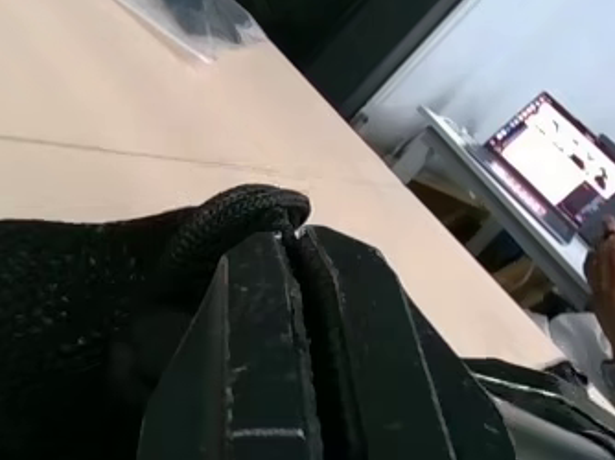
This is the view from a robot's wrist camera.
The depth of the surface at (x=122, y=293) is 11 centimetres.
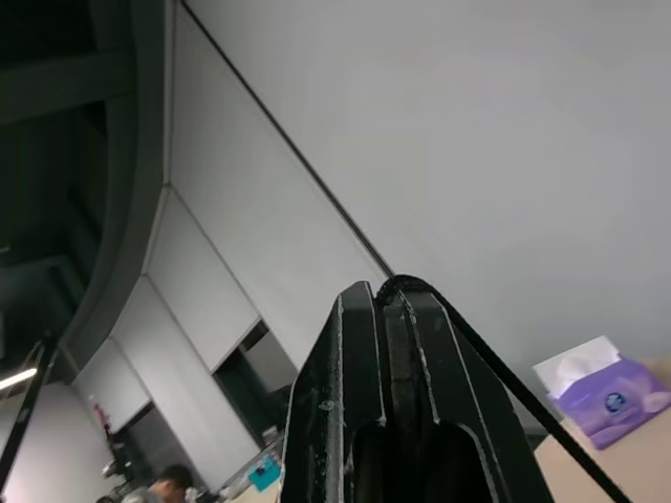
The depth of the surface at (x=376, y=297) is 9 centimetres.
